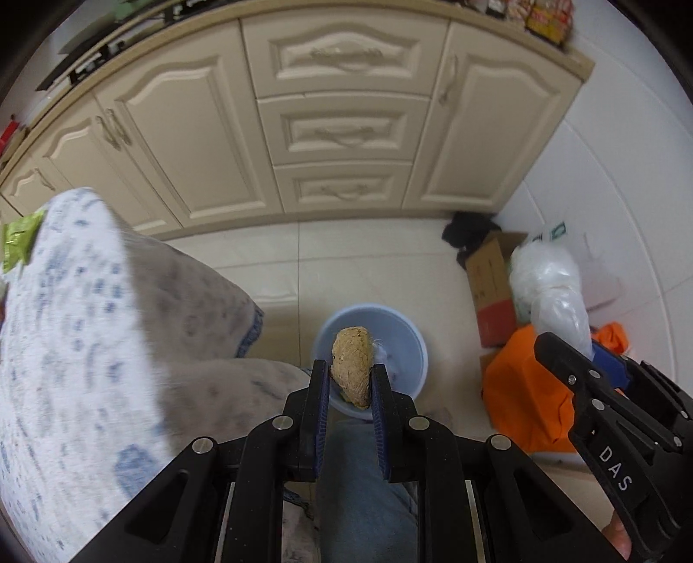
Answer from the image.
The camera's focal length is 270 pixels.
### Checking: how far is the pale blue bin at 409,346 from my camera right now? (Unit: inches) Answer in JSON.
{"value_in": 24.1}

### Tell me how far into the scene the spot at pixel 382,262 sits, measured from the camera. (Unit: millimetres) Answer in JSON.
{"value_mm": 915}

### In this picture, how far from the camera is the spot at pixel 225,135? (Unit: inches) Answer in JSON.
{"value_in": 20.8}

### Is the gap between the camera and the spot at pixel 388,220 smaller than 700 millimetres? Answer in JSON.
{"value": false}

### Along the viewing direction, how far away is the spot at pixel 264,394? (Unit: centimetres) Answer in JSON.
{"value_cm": 18.6}

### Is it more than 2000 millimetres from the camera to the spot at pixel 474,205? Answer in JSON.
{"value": false}

